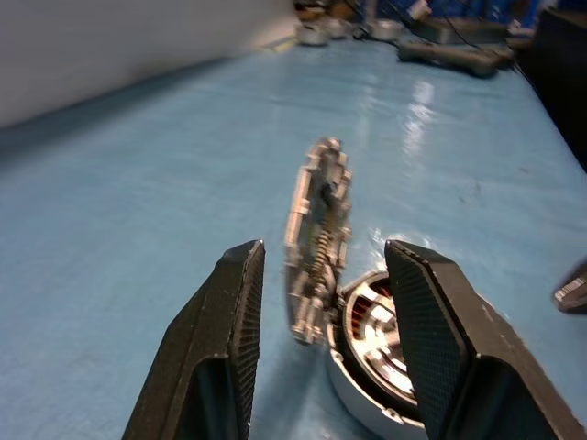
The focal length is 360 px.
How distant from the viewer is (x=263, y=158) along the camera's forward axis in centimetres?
38.2

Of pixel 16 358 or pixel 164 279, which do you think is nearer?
pixel 16 358

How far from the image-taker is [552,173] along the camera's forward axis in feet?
1.176

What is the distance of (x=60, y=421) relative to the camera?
0.169 meters

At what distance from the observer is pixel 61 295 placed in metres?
0.234

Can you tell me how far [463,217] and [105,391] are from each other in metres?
0.278

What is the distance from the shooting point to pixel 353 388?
0.149 metres

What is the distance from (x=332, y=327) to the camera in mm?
169

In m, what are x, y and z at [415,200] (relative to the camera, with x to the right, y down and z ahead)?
(0.110, -0.020, 0.317)

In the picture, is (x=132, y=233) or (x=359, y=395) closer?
(x=359, y=395)

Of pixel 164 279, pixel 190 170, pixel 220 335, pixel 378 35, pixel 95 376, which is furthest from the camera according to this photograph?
pixel 378 35

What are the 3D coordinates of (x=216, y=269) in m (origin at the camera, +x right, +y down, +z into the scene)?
(-0.017, 0.011, 0.082)

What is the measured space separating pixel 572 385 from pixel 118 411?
227mm

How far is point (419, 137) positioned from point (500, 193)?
12.8cm

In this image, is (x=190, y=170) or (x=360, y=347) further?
(x=190, y=170)

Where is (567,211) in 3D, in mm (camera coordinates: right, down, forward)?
(240, -10, 306)

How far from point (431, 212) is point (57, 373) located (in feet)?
0.926

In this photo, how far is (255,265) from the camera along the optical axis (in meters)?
0.088

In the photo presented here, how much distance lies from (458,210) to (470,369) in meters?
0.270

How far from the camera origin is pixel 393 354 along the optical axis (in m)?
0.154

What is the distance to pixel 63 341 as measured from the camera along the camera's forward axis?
0.205m

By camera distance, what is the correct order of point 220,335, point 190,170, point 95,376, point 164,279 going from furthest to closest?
1. point 190,170
2. point 164,279
3. point 95,376
4. point 220,335

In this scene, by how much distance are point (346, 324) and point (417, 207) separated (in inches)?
6.93
